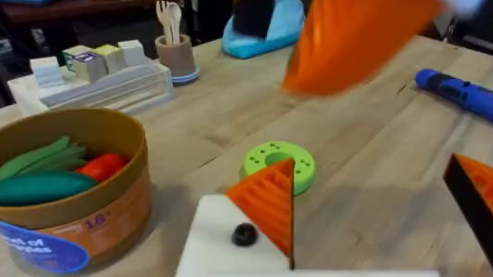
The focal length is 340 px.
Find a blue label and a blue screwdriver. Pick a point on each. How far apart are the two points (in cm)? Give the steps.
Blue label: pixel (38, 247), depth ≈ 26.3 cm
Blue screwdriver: pixel (475, 99), depth ≈ 56.4 cm
Gap in the image plane ≈ 53.3 cm
Depth gap = 56.4 − 26.3 = 30.1 cm
Total distance = √(gap in the image plane² + depth gap²) = √(53.3² + 30.1²) = 61.2 cm
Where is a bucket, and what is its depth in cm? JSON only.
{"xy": [102, 201], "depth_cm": 26.3}
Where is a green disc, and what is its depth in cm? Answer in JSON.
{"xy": [303, 166], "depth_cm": 41.2}
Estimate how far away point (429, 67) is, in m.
0.74
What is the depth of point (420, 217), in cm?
38.7
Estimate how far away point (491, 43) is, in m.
1.57
